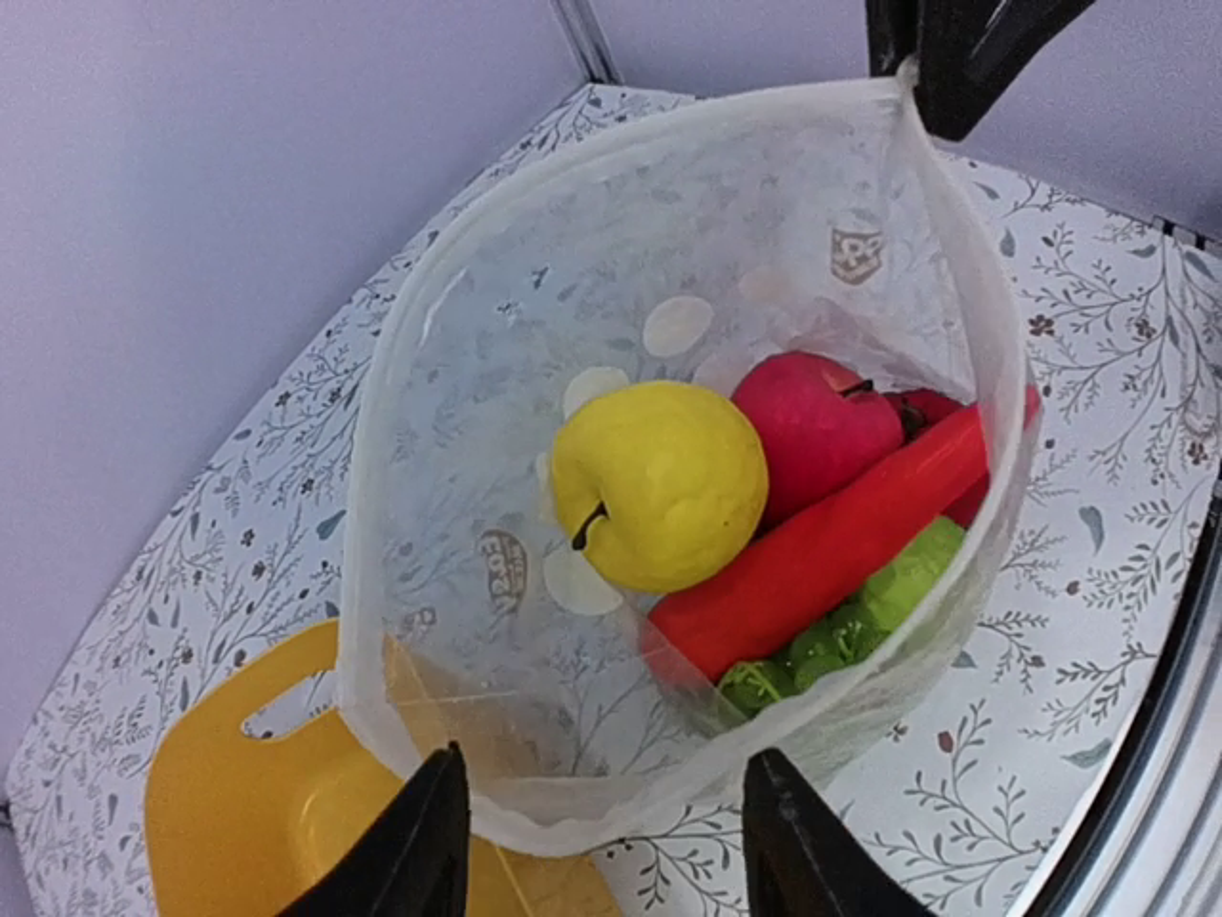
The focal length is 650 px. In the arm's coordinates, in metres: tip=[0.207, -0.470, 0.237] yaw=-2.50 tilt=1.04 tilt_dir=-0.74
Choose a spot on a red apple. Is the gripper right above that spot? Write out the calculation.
Red apple: at (825, 425)
Going straight down, the gripper lands at: (759, 800)
Offset right in the image ≈ 0.050 m
Offset up in the image ≈ 0.121 m
Image right, in the arm's axes = (cos(yaw), sin(yaw)) = (cos(-2.50), sin(-2.50)) = (-0.801, -0.598)
Image up, in the arm's axes = (-sin(yaw), cos(yaw)) = (0.598, -0.801)
Move = offset right * image right + offset up * image up = 0.050 * (-0.801, -0.598) + 0.121 * (0.598, -0.801) = (0.032, -0.127) m
Target = tip + move = (0.207, -0.470) + (0.032, -0.127) = (0.239, -0.597) m
Length of the move = sqrt(0.032^2 + (-0.127)^2) = 0.131 m
Lined up (within 0.02 m)? 0.131 >= 0.02, so no
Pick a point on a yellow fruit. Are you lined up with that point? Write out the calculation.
Yellow fruit: at (659, 472)
Going straight down, the gripper lands at: (759, 800)
Offset right in the image ≈ -0.005 m
Offset up in the image ≈ 0.094 m
Image right, in the arm's axes = (cos(yaw), sin(yaw)) = (cos(-2.50), sin(-2.50)) = (-0.801, -0.598)
Image up, in the arm's axes = (-sin(yaw), cos(yaw)) = (0.598, -0.801)
Move = offset right * image right + offset up * image up = -0.005 * (-0.801, -0.598) + 0.094 * (0.598, -0.801) = (0.060, -0.072) m
Target = tip + move = (0.207, -0.470) + (0.060, -0.072) = (0.267, -0.542) m
Length of the move = sqrt(0.060^2 + (-0.072)^2) = 0.094 m
Lined up (within 0.02 m)? 0.094 >= 0.02, so no
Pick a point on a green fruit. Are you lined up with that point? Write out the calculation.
Green fruit: at (888, 597)
Going straight down, the gripper lands at: (759, 800)
Offset right in the image ≈ 0.063 m
Offset up in the image ≈ 0.065 m
Image right, in the arm's axes = (cos(yaw), sin(yaw)) = (cos(-2.50), sin(-2.50)) = (-0.801, -0.598)
Image up, in the arm's axes = (-sin(yaw), cos(yaw)) = (0.598, -0.801)
Move = offset right * image right + offset up * image up = 0.063 * (-0.801, -0.598) + 0.065 * (0.598, -0.801) = (-0.012, -0.090) m
Target = tip + move = (0.207, -0.470) + (-0.012, -0.090) = (0.195, -0.560) m
Length of the move = sqrt((-0.012)^2 + (-0.090)^2) = 0.091 m
Lined up (within 0.02 m)? 0.091 >= 0.02, so no
